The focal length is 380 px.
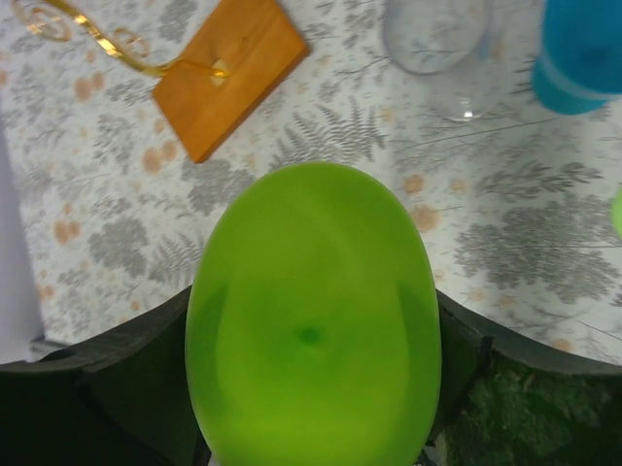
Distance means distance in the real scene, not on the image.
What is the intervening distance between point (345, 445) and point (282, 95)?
0.428m

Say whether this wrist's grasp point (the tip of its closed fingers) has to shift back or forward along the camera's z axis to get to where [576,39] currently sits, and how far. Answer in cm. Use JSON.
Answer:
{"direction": "forward", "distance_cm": 10.7}

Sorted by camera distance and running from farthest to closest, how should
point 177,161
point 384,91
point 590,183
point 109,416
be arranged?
1. point 177,161
2. point 384,91
3. point 590,183
4. point 109,416

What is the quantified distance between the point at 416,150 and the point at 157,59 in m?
0.386

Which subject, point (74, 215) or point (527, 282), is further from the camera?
point (74, 215)

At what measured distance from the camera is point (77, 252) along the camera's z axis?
690 millimetres

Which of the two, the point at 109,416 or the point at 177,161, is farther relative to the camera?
the point at 177,161

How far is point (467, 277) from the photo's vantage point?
1.331ft

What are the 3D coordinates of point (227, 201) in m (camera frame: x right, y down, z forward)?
(-0.119, -0.049, 0.523)

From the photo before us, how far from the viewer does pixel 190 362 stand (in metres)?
0.102

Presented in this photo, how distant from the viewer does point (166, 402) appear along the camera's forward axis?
3.65 inches

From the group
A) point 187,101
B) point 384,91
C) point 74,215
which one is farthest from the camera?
point 74,215

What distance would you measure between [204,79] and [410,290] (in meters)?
0.464

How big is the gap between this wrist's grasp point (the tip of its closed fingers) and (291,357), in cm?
4.8

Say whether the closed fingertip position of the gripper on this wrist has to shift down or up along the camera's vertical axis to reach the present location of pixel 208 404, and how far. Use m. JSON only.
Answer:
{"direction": "down", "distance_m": 0.026}

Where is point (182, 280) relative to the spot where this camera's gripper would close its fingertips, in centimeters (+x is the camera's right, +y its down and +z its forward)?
(-20.3, 4.7, 43.8)

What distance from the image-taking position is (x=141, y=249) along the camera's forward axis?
2.014ft

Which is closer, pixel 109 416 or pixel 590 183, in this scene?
pixel 109 416

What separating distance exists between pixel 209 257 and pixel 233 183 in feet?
1.380

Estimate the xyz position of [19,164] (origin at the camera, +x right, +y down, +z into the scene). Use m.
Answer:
(-0.563, -0.139, 0.718)

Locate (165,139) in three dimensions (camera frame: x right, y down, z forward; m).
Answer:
(-0.216, -0.143, 0.550)

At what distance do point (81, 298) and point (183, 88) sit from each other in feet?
1.521

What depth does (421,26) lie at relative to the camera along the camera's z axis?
379 mm

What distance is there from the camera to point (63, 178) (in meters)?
0.669

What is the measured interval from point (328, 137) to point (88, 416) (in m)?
0.413

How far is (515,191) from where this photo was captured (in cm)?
37.2

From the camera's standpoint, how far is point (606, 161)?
33.7cm
